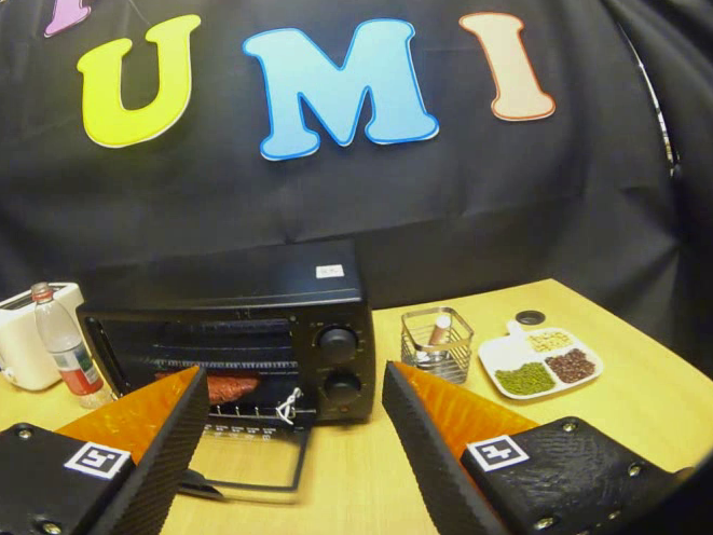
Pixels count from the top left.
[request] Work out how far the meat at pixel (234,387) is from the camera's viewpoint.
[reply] ~359 mm
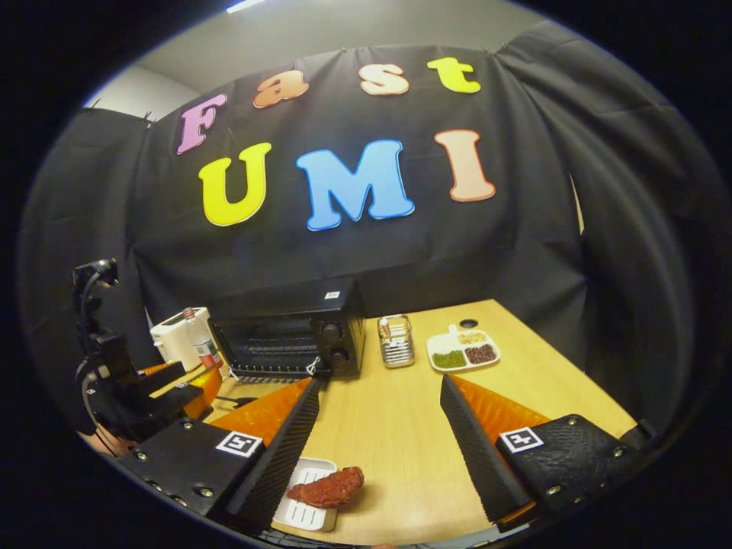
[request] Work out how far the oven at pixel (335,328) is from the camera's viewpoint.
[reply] ~444 mm
